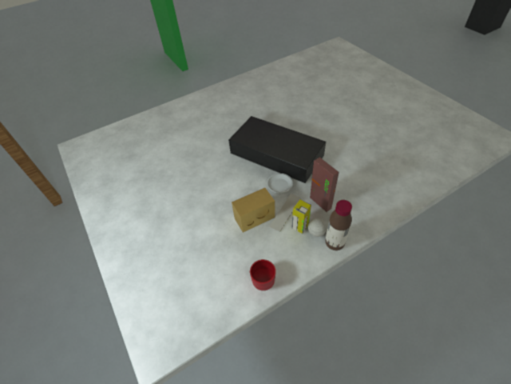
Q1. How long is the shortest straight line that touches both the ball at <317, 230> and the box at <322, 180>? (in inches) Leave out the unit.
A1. 1.7

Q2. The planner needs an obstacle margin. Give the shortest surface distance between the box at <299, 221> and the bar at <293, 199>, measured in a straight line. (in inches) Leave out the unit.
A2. 0.8

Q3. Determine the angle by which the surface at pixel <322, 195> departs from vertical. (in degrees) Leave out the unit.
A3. 0

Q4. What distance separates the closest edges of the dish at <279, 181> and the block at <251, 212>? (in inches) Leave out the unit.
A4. 1.4

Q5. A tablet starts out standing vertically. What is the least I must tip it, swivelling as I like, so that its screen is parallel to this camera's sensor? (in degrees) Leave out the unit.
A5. 50

